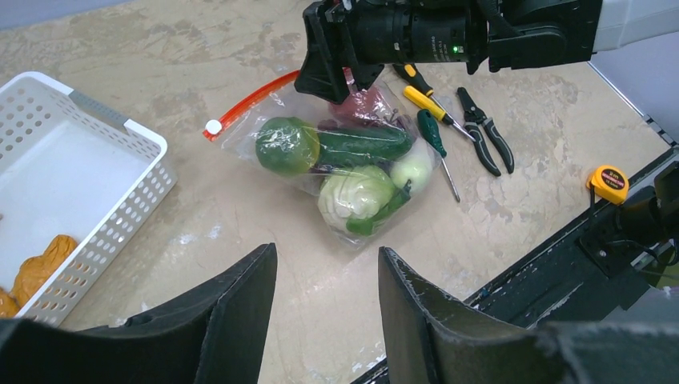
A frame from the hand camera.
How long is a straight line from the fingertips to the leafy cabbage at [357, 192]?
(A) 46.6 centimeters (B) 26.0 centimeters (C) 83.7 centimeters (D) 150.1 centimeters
(B) 26.0 centimeters
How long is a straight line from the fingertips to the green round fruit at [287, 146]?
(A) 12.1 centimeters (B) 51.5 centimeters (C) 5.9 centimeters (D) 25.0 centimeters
(D) 25.0 centimeters
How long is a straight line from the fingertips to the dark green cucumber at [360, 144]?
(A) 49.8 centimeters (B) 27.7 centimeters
(B) 27.7 centimeters
